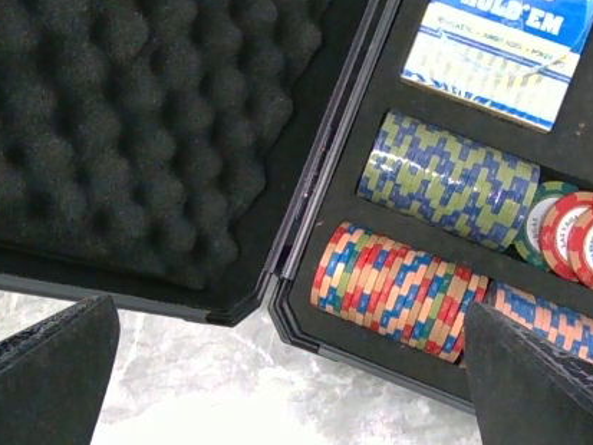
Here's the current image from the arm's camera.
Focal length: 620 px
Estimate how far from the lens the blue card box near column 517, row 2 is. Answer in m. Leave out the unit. 0.248
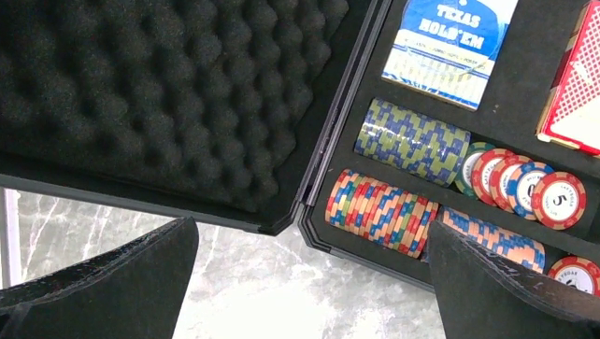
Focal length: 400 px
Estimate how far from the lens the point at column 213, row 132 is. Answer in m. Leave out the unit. 0.241
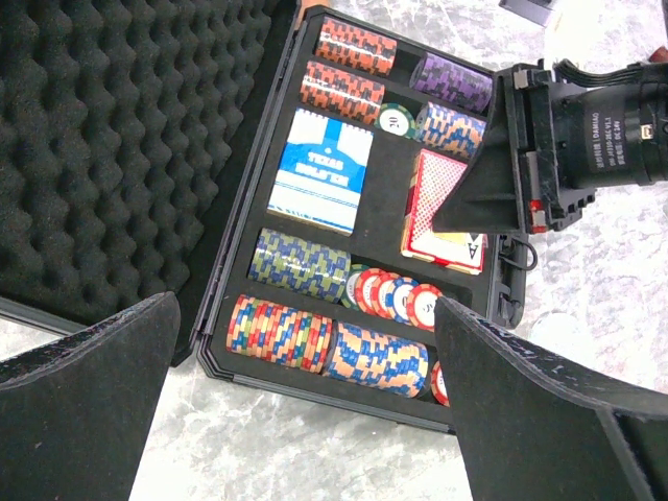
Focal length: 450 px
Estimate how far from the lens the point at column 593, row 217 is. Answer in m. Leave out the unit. 0.483
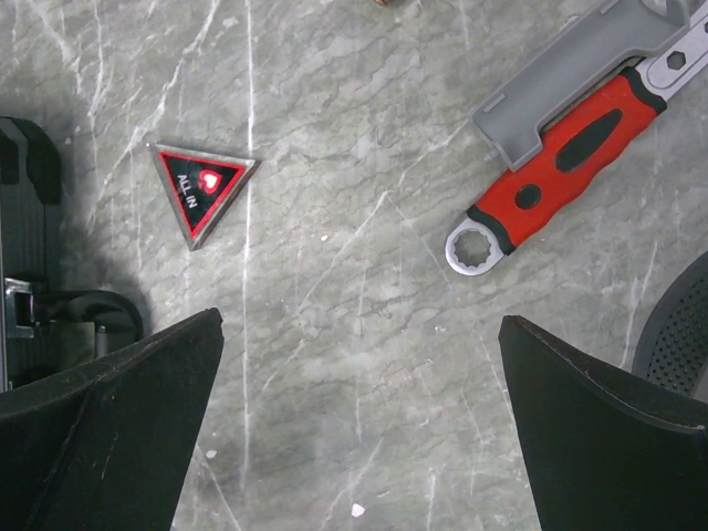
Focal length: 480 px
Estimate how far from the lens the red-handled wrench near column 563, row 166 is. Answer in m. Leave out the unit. 0.241
